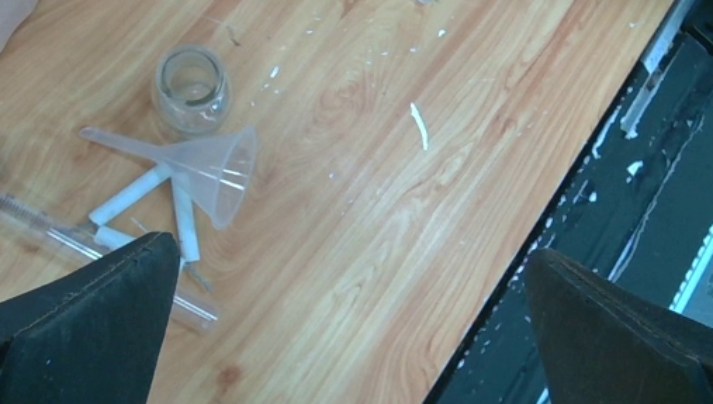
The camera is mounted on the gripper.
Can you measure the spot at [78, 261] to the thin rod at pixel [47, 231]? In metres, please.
0.025 metres
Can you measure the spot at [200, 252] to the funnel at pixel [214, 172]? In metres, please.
0.053 metres
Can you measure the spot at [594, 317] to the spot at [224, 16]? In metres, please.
0.350 metres
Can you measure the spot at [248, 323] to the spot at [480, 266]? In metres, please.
0.163 metres
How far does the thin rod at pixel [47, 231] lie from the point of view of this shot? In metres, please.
0.358 metres
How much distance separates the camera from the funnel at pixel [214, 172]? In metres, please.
0.368 metres
